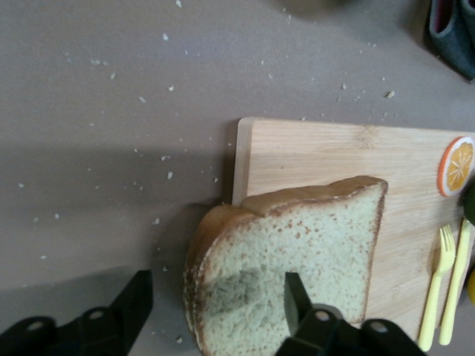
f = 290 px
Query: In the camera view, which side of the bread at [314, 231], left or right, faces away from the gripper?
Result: right
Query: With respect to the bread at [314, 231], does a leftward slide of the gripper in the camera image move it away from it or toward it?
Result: away from it
